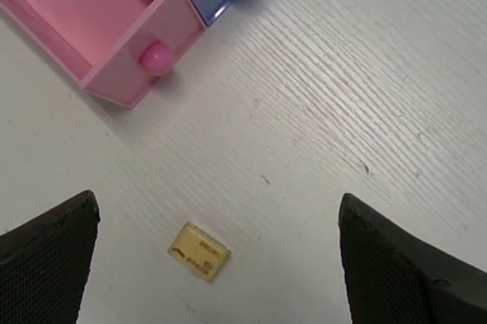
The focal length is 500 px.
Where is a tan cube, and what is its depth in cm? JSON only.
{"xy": [197, 252], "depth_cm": 30.4}
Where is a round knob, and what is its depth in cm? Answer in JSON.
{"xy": [155, 57], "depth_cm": 28.5}
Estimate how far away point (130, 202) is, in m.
0.32
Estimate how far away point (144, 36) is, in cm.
26.5
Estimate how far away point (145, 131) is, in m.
0.33
